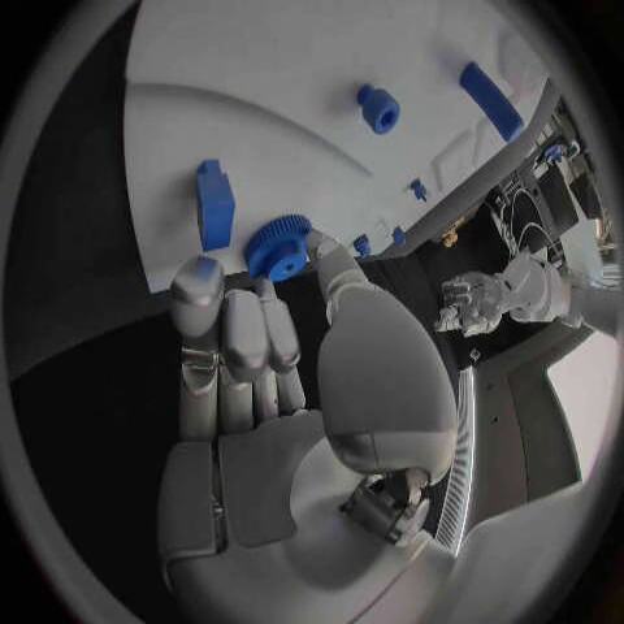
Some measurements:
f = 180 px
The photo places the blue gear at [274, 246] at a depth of 119 mm.
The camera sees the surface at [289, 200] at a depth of 104 mm.
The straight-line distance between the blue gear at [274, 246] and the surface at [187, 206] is 63 mm.
